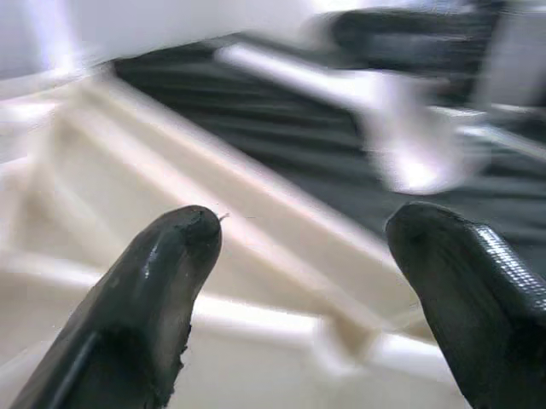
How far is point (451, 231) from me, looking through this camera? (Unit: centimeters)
Approximately 7.2 cm.
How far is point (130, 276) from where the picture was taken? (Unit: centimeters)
That's 6.1 cm.
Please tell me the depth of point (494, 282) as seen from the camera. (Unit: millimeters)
Around 62 mm.
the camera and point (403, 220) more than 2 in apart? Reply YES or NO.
YES.
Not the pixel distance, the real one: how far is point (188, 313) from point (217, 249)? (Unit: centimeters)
Best guess: 2.1 cm.
